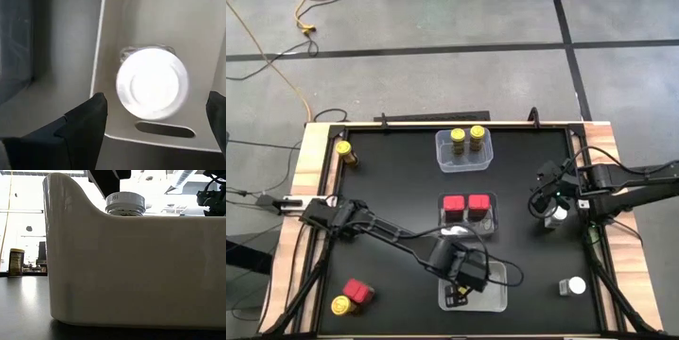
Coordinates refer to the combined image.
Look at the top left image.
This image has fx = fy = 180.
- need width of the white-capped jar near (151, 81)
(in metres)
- 0.043 m
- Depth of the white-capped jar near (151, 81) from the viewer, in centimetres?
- 10.7 cm
